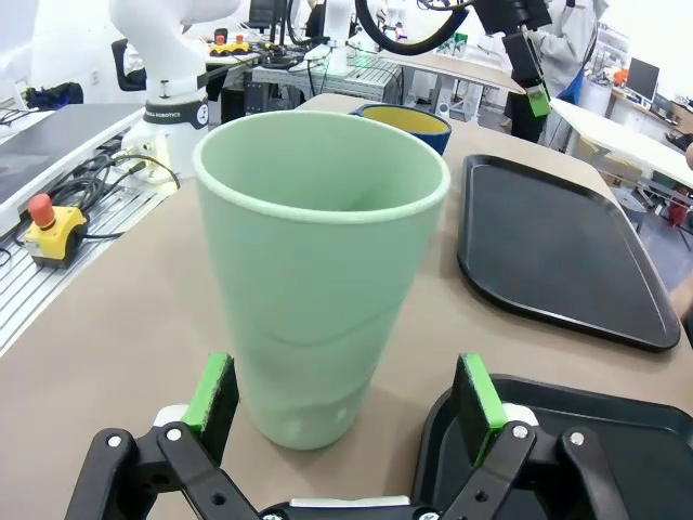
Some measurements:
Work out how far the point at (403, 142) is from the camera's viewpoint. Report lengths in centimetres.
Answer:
15.2 cm.
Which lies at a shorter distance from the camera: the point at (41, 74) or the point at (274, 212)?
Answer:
The point at (274, 212).
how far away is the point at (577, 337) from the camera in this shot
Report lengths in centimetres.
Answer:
29.8 cm.
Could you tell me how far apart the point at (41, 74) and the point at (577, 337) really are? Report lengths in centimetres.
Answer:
314.7 cm.
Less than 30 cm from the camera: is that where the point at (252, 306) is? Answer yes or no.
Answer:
Yes.
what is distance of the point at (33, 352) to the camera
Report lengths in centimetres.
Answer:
22.3 cm.
